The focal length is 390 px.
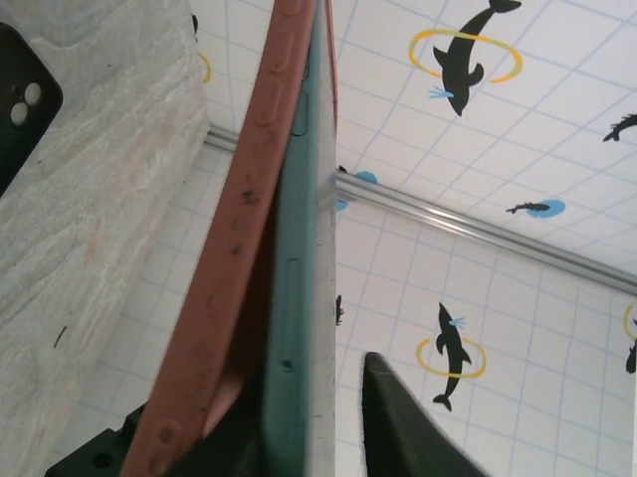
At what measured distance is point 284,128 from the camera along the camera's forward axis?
0.08 m

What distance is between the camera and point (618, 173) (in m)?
0.55

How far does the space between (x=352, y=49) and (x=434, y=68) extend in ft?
0.34

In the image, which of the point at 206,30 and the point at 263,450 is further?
the point at 206,30

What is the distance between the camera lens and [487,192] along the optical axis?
2.242 ft

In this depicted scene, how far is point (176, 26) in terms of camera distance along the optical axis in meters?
0.45

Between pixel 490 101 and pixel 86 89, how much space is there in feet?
1.50

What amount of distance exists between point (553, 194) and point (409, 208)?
24.6cm

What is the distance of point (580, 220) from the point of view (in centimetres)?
67.6

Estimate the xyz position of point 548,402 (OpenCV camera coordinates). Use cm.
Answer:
(43.3, 30.5, 72.3)

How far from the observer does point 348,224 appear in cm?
76.4

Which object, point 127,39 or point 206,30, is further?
point 206,30

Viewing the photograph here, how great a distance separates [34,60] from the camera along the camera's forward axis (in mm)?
260

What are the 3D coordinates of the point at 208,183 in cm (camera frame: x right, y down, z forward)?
(-20.7, -10.9, 74.2)

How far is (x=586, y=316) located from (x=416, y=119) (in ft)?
1.84

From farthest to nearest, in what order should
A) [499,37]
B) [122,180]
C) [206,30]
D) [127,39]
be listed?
[206,30] > [122,180] > [499,37] > [127,39]

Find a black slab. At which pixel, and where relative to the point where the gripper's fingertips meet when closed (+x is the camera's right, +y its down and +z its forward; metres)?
[20,99], offset (-0.206, -0.130, 0.170)

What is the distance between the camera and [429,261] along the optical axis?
2.514 feet
